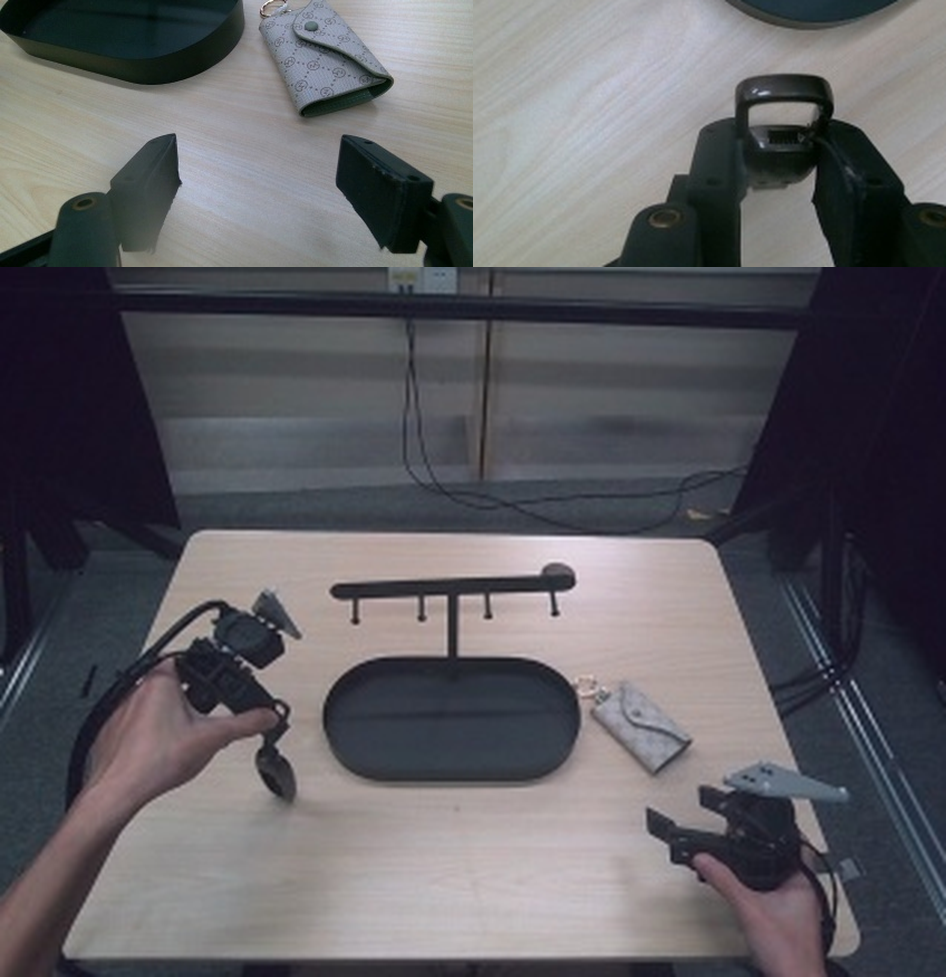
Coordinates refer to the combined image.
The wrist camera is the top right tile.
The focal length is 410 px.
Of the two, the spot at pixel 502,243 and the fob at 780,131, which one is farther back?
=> the spot at pixel 502,243
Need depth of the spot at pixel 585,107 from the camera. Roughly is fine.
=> 23 cm
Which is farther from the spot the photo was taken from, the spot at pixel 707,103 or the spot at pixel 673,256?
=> the spot at pixel 707,103
